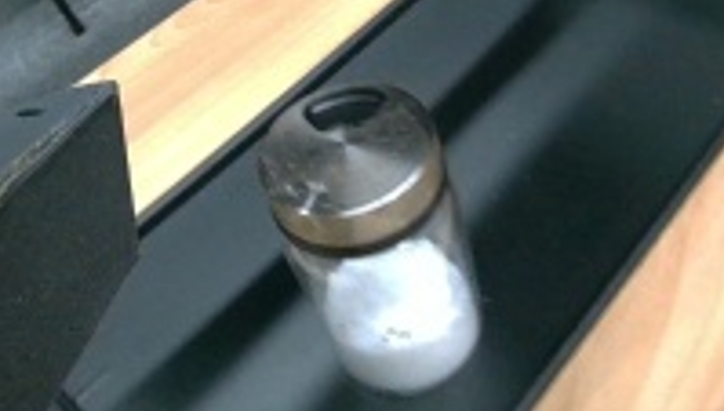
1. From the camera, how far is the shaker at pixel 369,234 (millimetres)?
219
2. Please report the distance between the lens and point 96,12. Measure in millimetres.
1760
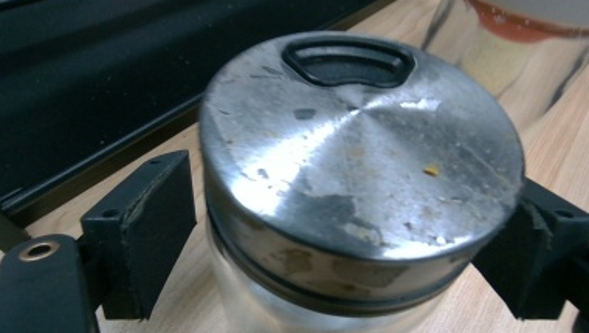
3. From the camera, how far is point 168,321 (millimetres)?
150
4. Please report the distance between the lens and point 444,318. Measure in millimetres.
167
